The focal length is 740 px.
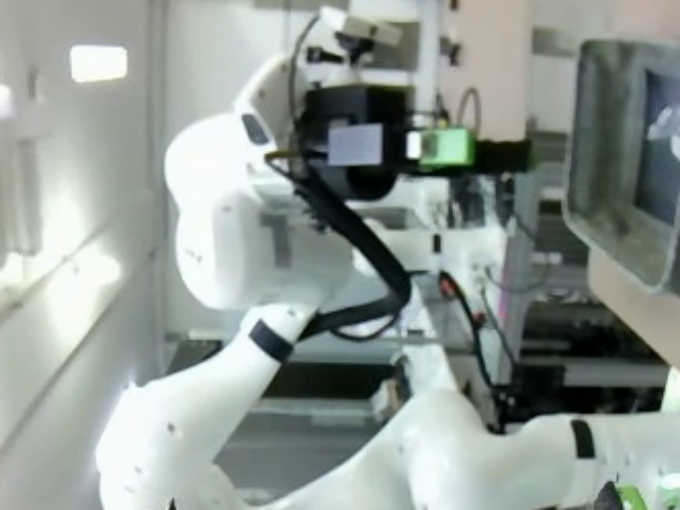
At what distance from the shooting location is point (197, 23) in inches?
231.30

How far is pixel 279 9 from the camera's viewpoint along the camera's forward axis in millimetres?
5910

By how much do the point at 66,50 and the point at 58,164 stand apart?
2.095 feet

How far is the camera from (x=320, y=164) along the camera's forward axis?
55.5 cm

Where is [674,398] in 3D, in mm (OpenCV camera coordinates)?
(460, 190, 946)

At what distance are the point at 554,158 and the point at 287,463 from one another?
11.601ft

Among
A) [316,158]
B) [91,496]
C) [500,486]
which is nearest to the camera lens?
[316,158]

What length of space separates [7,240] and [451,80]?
1988mm

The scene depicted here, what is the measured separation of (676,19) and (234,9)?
5584mm

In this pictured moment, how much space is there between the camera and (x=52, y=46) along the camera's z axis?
3589 mm

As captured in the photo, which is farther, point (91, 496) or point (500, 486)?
point (91, 496)

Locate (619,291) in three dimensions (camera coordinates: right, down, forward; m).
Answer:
(0.342, 0.041, 0.875)

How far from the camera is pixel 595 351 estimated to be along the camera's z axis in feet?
7.043

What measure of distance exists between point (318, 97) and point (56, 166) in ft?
11.378

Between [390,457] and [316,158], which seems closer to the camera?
[316,158]

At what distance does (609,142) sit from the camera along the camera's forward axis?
843mm

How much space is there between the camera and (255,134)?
581 mm

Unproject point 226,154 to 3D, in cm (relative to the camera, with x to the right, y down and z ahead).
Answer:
(-9.5, -8.5, 62.4)

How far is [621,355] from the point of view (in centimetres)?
214.4

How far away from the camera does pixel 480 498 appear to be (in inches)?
30.60

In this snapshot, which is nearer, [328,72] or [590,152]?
[328,72]

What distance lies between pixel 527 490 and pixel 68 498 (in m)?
3.534

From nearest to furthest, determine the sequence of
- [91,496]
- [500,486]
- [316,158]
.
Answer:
[316,158] → [500,486] → [91,496]
